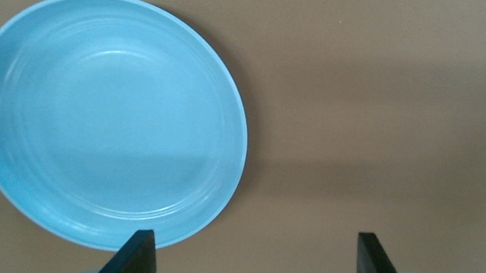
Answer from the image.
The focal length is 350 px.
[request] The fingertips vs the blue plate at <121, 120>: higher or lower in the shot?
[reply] lower
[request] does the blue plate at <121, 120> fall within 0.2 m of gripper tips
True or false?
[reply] true
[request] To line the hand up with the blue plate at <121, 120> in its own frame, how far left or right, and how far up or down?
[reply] 0.114 m to the left, then 0.043 m up
